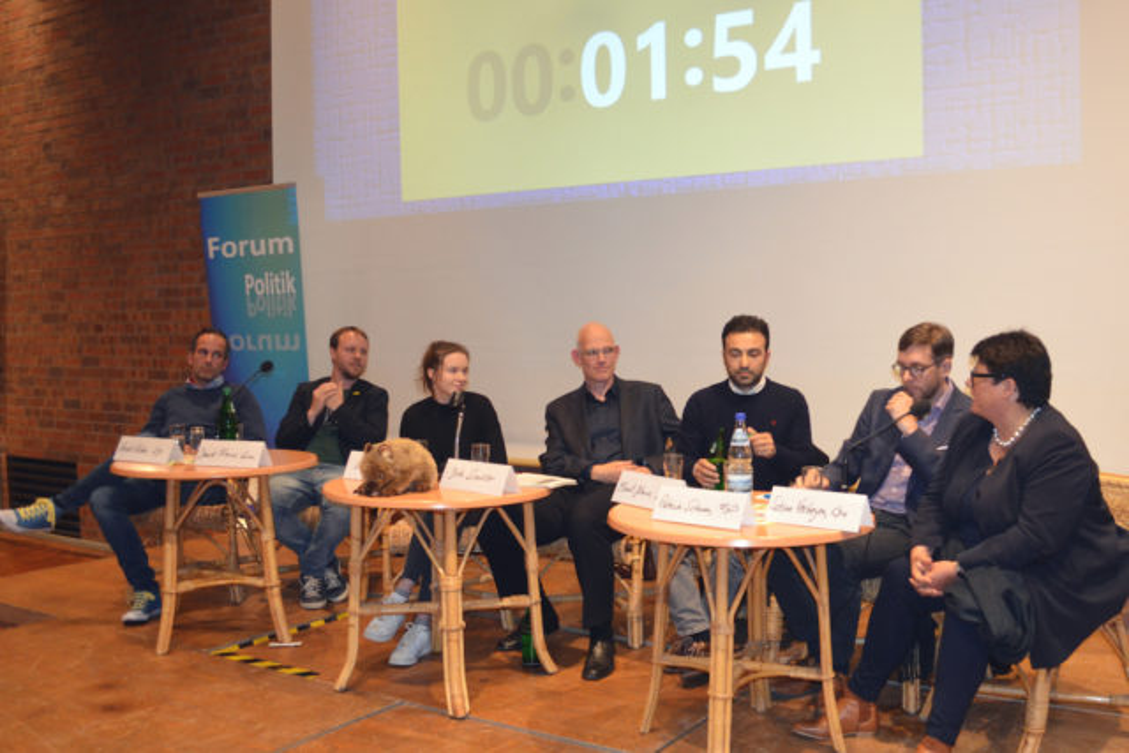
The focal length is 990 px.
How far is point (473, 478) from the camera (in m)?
3.082
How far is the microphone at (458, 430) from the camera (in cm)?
360.2
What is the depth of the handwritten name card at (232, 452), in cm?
362.1
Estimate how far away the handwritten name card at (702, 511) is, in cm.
250.6
